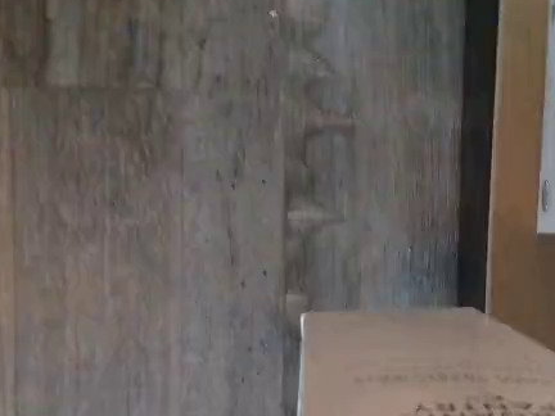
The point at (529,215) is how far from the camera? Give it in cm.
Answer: It's about 34.8 cm away.
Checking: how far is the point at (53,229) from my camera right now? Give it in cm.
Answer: It's about 41.5 cm away.
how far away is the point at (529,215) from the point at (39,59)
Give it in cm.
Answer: That's roughly 26.0 cm.
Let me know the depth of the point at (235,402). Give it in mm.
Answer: Approximately 418 mm.
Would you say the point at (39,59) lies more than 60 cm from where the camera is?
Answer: no
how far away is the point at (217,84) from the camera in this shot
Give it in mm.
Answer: It's about 416 mm away.
